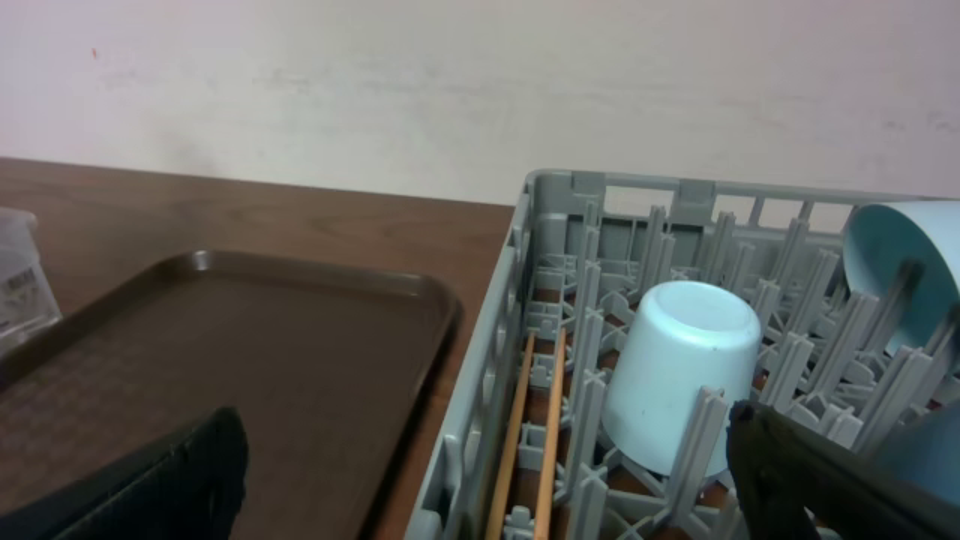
please estimate depth for the light blue cup at pixel (897, 231)
(Unit: mm) A rough figure will do. Return JSON.
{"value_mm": 329}
In which lateral direction, left or right, does the light blue cup at pixel (897, 231) sit relative to the gripper? Return JSON.
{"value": "right"}
